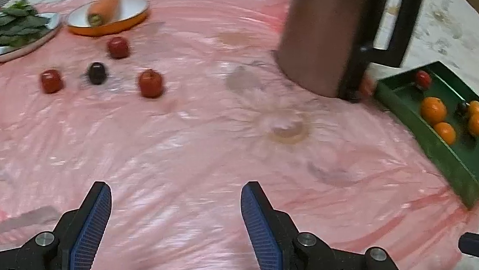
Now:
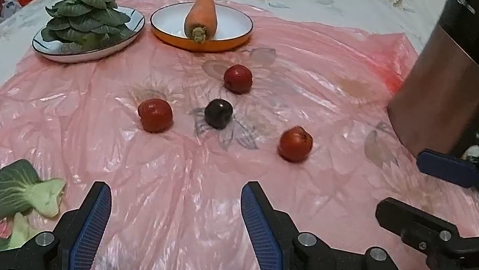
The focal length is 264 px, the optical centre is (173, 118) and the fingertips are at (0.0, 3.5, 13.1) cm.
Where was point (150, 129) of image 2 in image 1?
[47, 91]
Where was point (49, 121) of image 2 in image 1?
out of view
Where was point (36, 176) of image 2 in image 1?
out of view
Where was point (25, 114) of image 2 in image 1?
out of view
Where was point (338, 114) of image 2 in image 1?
[204, 58]
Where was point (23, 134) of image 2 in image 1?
out of view
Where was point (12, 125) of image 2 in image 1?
out of view
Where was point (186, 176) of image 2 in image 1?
[62, 115]
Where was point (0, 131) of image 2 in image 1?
out of view
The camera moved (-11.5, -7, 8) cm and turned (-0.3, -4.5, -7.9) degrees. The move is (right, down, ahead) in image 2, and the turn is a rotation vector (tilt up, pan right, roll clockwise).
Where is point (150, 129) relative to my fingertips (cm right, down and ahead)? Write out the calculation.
Match in image 1: (47, 91)
Lens distortion: too large to triangulate
Depth by eye ≈ 25.4 cm
Right of the camera = (x − centre x) × depth ÷ focal length = (150 − 173) × 25.4 ÷ 264 = -2.2 cm
Down from the camera = (y − centre y) × depth ÷ focal length = (129 − 118) × 25.4 ÷ 264 = 1.1 cm
Offset = (right, down, depth) − fingertips = (-2.2, 1.1, 25.4) − (0.0, 3.5, 13.1) = (-2.2, -2.4, 12.3) cm
If I closed now, would that point be between the fingertips? no
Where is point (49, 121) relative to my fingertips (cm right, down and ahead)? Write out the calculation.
Match in image 1: out of view, so can't triangulate
Depth by eye ≈ 25.4 cm
Right of the camera ≈ -13.0 cm
Down from the camera ≈ 0.4 cm
Offset = (right, down, depth) − fingertips = (-13.0, 0.4, 25.4) − (0.0, 3.5, 13.1) = (-13.0, -3.1, 12.3) cm
If I closed now, would that point be between the fingertips? no
